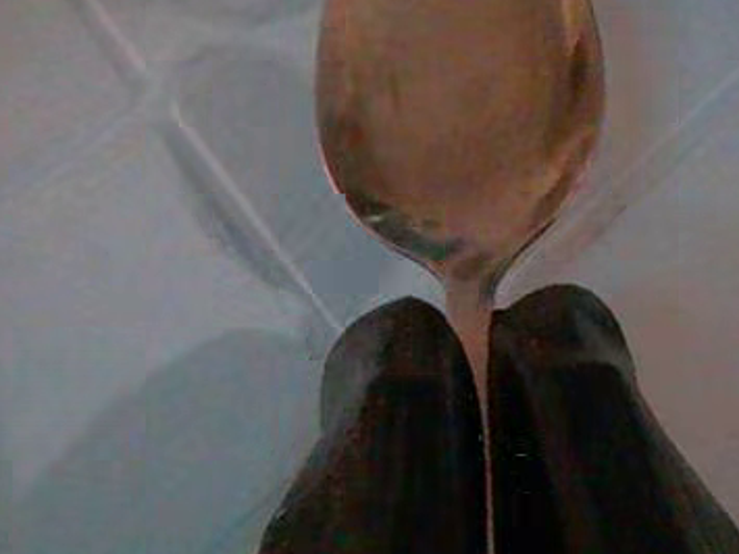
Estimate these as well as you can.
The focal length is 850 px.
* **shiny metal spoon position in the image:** <459, 55>
